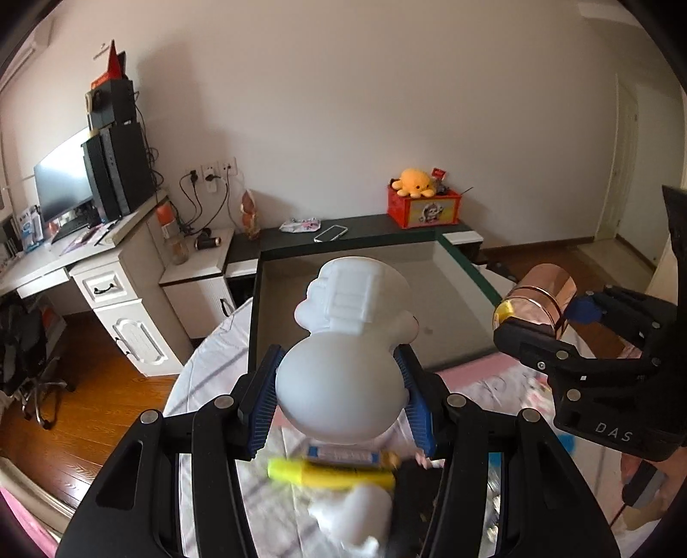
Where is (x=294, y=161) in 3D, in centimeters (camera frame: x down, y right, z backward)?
(-55.2, -19.1, -111.0)

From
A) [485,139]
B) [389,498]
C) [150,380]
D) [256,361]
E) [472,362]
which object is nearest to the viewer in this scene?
[389,498]

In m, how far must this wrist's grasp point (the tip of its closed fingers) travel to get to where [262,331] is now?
0.170

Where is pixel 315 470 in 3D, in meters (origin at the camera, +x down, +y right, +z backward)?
(0.148, -0.017, -0.171)

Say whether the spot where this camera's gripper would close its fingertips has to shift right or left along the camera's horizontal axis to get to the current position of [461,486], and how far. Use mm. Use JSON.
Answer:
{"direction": "right", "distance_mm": 27}

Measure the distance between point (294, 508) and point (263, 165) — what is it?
3.978 ft

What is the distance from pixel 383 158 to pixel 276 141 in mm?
513

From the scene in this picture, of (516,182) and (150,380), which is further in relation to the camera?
(516,182)

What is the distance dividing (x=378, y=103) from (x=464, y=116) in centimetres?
50.2

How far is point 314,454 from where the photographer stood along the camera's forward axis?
0.600 ft

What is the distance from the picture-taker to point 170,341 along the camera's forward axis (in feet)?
3.054

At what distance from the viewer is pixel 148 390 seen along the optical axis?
94.4 cm

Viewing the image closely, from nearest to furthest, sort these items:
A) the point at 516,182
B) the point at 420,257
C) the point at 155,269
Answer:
the point at 420,257
the point at 155,269
the point at 516,182

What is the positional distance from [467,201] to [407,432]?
5.014 ft

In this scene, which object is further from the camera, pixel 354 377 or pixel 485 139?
pixel 485 139

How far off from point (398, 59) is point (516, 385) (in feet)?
4.374

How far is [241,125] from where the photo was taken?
3.140 ft

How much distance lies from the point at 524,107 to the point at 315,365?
1.911 metres

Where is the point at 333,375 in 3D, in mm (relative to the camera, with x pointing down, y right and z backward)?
(28, -1, -76)

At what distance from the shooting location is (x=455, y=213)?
1193 mm

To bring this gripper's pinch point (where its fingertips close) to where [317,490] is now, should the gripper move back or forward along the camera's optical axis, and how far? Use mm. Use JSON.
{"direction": "forward", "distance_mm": 38}

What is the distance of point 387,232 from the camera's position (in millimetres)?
1165

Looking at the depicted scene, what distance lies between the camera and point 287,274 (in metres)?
0.384

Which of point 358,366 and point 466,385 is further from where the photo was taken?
point 466,385

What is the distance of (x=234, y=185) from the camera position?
1.108 meters

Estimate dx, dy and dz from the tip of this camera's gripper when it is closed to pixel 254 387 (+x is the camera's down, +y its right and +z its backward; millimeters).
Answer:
(0, -27, 51)

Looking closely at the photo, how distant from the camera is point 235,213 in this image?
1.187 m
